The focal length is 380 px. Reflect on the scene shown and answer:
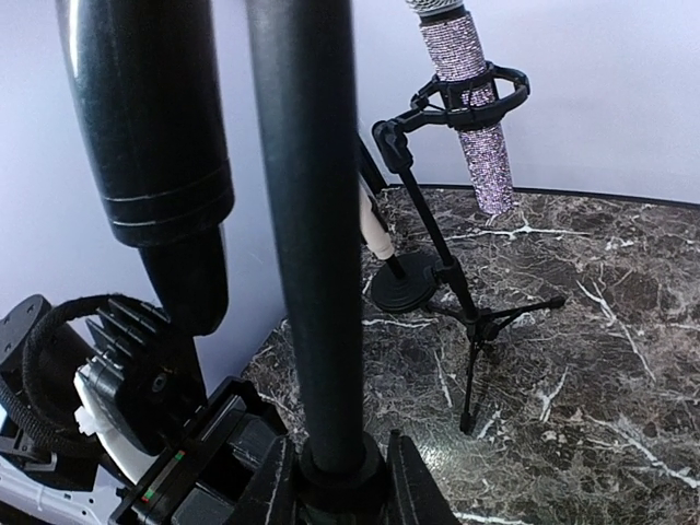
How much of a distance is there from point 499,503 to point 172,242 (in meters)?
0.388

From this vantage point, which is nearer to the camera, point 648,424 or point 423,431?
point 648,424

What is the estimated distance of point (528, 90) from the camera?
0.782 feet

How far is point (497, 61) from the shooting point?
45.6 centimetres

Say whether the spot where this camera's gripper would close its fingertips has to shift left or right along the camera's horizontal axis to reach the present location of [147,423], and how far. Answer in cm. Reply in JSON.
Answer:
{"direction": "left", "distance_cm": 6.1}

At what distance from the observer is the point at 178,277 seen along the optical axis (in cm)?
8.0

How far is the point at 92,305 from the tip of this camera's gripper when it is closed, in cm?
9.1

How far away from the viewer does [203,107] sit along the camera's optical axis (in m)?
0.062

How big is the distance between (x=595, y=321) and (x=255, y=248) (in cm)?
56.6

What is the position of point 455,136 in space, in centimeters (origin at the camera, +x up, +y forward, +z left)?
(22.6, 62.0, -20.6)

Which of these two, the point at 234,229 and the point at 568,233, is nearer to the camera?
the point at 568,233

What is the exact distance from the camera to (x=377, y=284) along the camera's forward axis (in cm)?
59.5

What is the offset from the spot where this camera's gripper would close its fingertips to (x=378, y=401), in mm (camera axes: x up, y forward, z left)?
(-128, 369, -50)

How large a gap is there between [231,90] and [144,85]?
2.087 ft

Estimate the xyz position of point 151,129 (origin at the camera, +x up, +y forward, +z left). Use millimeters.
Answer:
(24, 58, 33)

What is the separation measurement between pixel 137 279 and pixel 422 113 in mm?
496

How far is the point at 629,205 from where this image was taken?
44.2cm

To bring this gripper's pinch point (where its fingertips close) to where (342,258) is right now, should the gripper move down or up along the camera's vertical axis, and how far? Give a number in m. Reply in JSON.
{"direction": "up", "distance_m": 0.053}

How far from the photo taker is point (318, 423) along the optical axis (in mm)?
66

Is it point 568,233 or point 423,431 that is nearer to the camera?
point 423,431

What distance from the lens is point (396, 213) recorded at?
72.5cm

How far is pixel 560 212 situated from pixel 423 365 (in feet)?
1.042

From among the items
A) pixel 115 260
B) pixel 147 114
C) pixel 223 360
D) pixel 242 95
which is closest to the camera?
pixel 147 114

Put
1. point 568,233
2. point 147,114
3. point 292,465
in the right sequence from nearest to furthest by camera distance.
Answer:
point 147,114
point 292,465
point 568,233

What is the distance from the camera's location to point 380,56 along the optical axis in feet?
1.894

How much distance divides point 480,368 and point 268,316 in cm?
43.2

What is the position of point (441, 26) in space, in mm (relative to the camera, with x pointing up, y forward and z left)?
(167, 222, -71)
